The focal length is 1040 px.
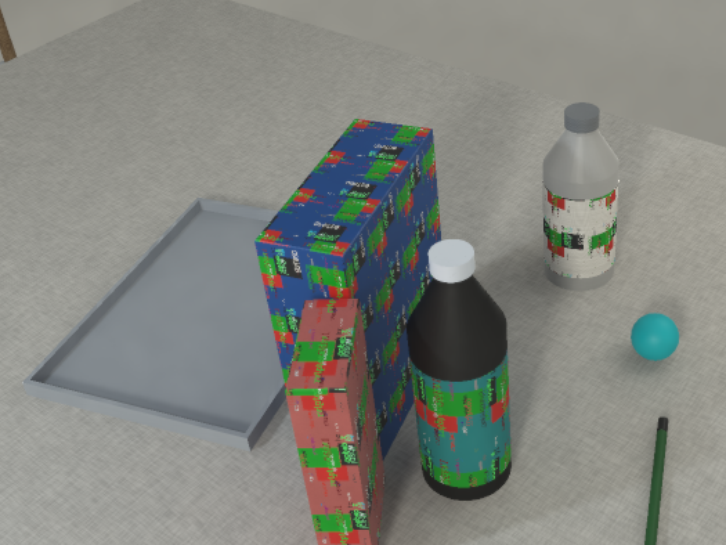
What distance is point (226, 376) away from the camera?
907mm

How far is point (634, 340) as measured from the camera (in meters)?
0.86

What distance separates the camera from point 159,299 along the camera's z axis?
39.50 inches

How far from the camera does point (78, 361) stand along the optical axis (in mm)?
945

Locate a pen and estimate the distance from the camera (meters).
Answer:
(656, 494), 0.748 meters

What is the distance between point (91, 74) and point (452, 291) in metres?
0.89

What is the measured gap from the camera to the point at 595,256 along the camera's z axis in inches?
36.44

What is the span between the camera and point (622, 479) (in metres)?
0.77

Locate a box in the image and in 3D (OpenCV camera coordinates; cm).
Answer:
(338,433), at (-1.5, 10.0, 64.9)

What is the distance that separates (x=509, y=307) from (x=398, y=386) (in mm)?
171

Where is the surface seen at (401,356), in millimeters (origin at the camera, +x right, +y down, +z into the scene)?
(30, 65, 813)

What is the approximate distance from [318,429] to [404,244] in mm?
184

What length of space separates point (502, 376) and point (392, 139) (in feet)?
0.66

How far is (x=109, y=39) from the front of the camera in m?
1.49

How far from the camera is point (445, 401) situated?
2.342 feet

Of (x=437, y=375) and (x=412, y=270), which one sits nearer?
(x=437, y=375)

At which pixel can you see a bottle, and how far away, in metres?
[580,204], 0.890 metres

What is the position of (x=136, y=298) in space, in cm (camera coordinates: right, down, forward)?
(-21.5, 2.4, 100.9)
